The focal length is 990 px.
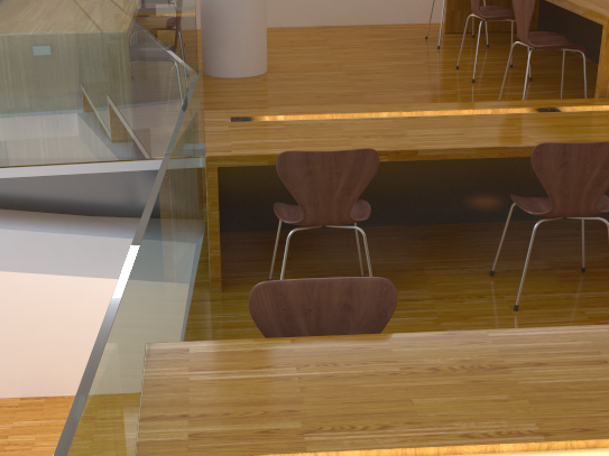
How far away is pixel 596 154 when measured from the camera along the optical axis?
384 cm

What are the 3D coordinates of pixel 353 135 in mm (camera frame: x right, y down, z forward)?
(208, -394, 4270)

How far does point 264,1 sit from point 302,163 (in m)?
2.95

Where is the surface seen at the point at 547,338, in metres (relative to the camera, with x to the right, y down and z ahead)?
(0.60, 0.28, 2.49)

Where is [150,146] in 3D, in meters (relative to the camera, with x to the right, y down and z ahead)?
(-0.73, -0.39, 4.71)

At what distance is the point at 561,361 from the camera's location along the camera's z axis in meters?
2.38

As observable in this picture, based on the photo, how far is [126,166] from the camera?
4720 mm

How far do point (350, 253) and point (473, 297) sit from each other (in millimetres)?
687

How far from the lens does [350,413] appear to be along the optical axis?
2146 mm

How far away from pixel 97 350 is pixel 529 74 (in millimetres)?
4761

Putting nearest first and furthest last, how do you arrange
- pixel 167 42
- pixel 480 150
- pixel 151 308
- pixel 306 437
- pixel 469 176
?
pixel 306 437, pixel 151 308, pixel 480 150, pixel 167 42, pixel 469 176

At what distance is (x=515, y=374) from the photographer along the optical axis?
7.60 feet

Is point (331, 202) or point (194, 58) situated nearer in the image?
point (331, 202)

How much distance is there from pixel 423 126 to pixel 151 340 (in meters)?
1.99

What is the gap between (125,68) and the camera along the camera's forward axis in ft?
15.0

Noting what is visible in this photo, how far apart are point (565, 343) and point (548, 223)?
2.61 meters

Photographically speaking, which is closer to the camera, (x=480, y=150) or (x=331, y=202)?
(x=331, y=202)

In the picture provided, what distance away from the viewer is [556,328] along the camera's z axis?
8.34 feet

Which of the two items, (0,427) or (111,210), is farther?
(0,427)

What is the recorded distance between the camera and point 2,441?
27.9 ft

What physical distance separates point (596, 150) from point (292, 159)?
115 centimetres

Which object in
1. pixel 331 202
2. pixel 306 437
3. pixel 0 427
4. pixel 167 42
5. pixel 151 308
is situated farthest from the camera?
pixel 0 427

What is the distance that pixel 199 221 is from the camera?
4.54 metres
